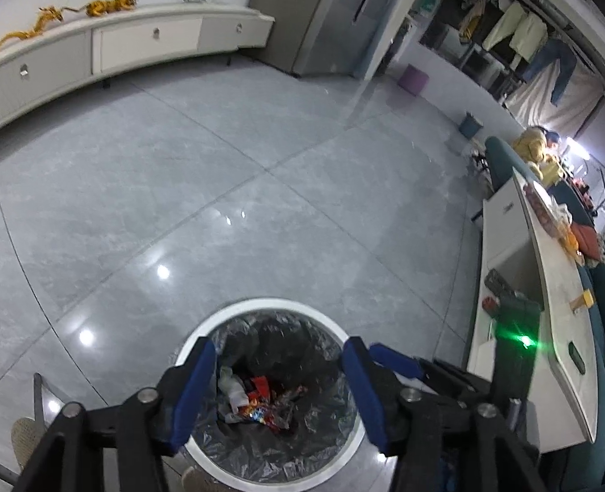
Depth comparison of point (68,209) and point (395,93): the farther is point (395,93).
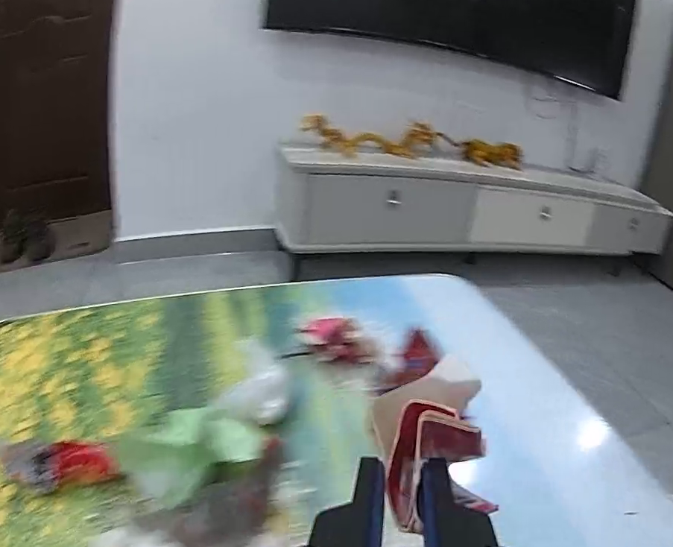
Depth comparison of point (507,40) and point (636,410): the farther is point (507,40).
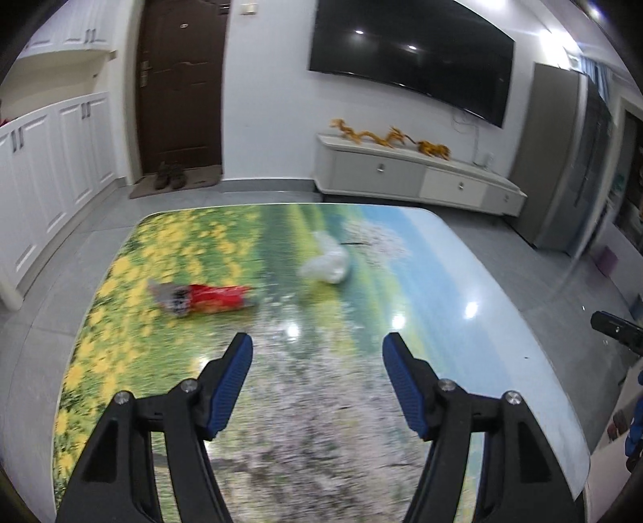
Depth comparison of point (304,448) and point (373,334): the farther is point (373,334).
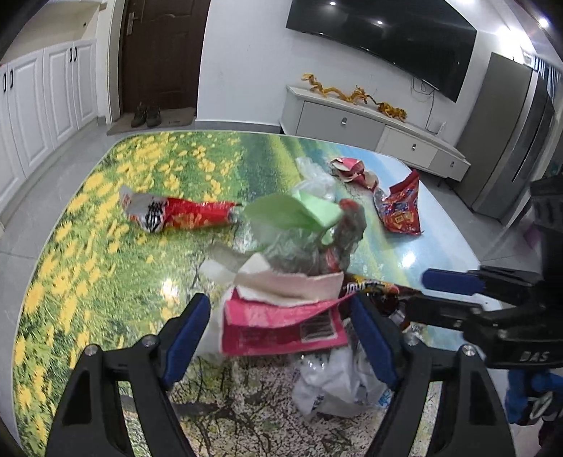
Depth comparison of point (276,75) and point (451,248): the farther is point (276,75).
